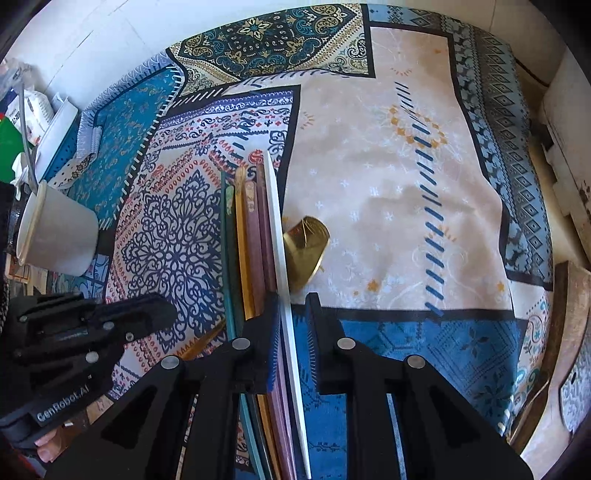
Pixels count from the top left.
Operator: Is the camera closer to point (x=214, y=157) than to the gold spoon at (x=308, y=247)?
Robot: no
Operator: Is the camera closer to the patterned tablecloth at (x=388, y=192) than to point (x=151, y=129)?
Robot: yes
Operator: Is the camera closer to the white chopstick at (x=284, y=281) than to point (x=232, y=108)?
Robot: yes
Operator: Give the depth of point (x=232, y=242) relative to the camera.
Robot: ~13.7 centimeters
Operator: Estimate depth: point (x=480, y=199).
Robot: ~11.7 centimeters
